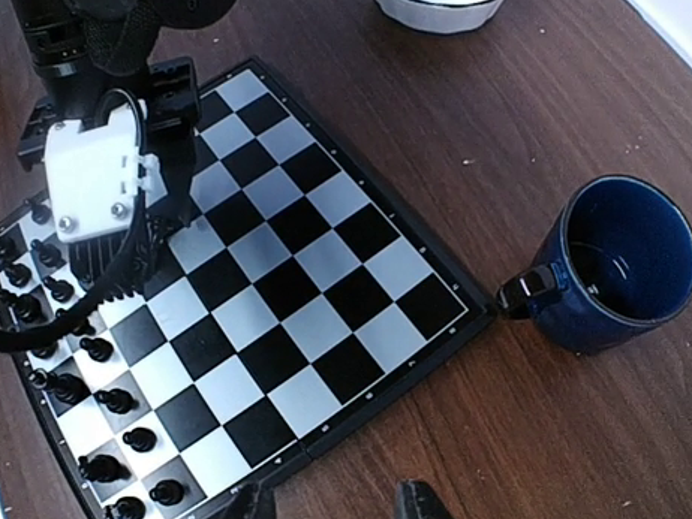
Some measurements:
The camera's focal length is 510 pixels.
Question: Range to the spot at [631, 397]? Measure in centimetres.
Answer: Around 29.5 cm.

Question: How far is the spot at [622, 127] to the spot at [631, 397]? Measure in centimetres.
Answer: 22.3 cm or so.

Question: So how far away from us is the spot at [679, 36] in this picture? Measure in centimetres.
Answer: Depth: 42.4 cm.

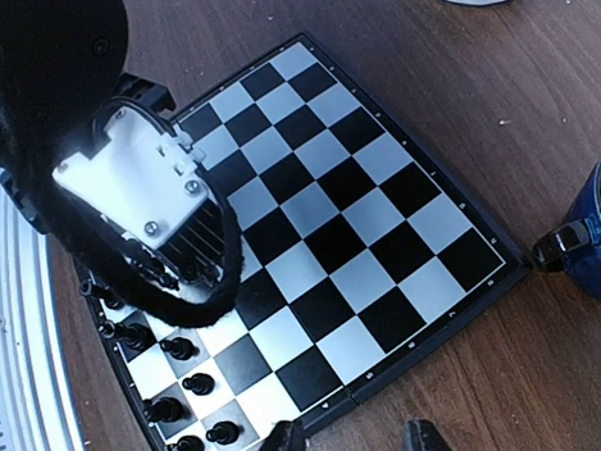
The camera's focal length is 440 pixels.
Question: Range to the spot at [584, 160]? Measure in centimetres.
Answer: Around 27.9 cm.

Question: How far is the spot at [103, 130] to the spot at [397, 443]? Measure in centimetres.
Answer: 24.6 cm or so.

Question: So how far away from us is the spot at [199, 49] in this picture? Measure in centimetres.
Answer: Depth: 41.8 cm.

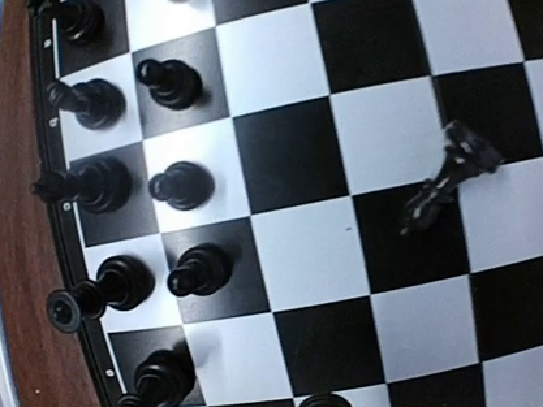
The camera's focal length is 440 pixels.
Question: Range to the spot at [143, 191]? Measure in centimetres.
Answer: Around 14.4 cm.

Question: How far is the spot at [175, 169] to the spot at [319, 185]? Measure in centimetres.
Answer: 4.5 cm or so.

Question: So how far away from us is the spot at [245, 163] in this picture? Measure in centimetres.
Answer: Depth: 13.7 cm.

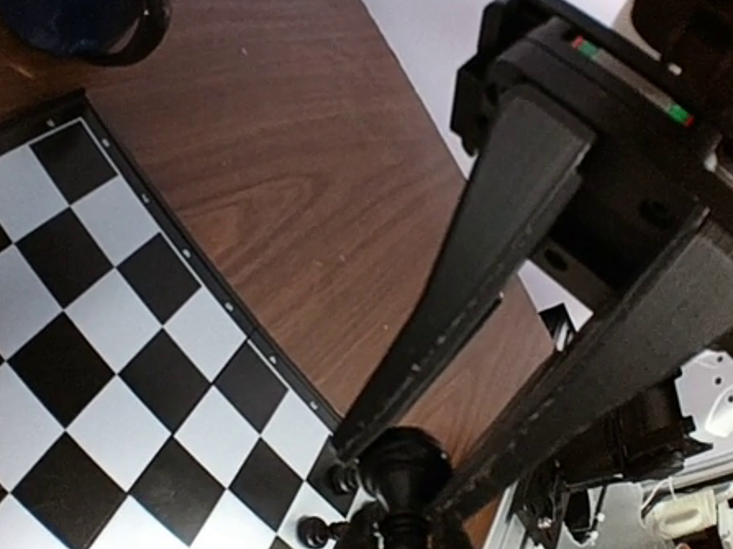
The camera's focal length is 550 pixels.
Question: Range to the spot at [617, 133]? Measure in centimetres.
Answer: Around 9.3 cm.

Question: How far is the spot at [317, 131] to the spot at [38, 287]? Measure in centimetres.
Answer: 25.5 cm or so.

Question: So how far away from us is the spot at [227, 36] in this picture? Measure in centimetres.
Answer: Depth: 34.9 cm.

